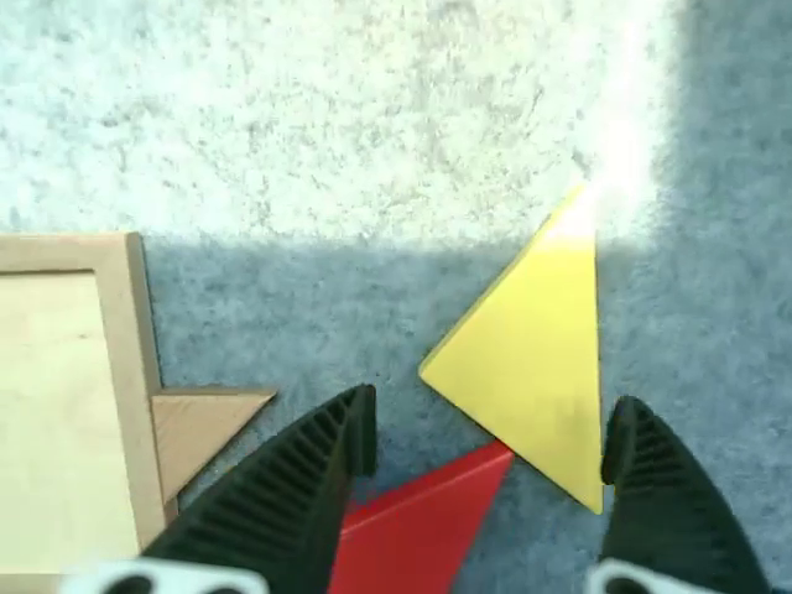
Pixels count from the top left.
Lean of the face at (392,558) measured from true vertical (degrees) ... 86 deg
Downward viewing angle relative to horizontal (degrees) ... 78 deg
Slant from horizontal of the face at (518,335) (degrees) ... 1 deg
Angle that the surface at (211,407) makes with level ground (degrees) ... 4 deg
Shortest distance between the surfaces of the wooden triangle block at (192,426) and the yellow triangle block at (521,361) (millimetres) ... 41 millimeters
